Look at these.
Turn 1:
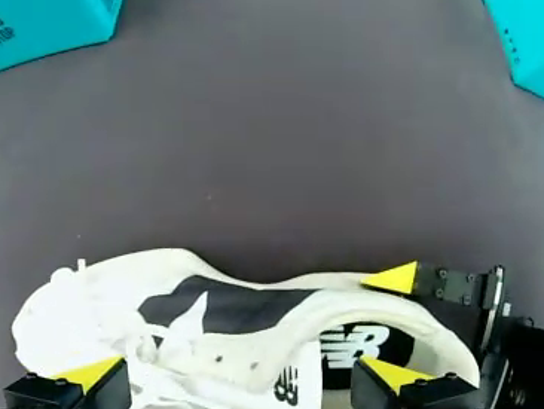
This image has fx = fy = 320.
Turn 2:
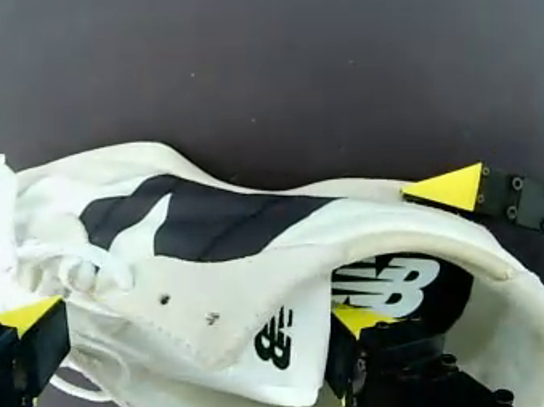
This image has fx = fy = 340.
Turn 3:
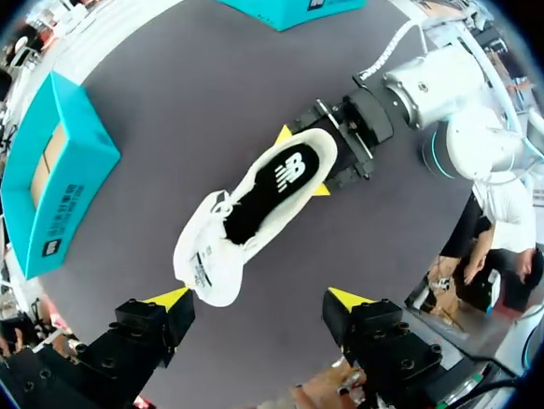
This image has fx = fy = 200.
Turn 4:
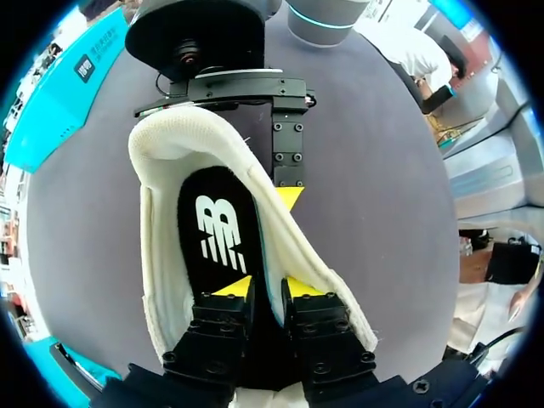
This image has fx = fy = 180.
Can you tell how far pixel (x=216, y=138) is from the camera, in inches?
2.6 inches

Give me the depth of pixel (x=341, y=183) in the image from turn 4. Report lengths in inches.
7.1 inches

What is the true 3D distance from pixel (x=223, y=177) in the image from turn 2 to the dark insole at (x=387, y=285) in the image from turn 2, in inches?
3.9 inches

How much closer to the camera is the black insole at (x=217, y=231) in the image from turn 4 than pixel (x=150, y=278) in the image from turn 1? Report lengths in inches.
1.9 inches

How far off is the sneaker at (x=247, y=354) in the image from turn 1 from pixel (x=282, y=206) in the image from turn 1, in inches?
4.8 inches

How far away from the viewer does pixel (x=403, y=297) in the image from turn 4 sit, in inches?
6.6 inches

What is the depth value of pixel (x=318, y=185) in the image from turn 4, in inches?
7.0 inches

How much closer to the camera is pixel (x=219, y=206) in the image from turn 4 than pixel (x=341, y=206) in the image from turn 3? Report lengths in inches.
8.0 inches

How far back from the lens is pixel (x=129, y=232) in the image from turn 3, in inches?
11.6 inches

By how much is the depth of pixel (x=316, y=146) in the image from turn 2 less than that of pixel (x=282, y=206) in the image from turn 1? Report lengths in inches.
2.1 inches

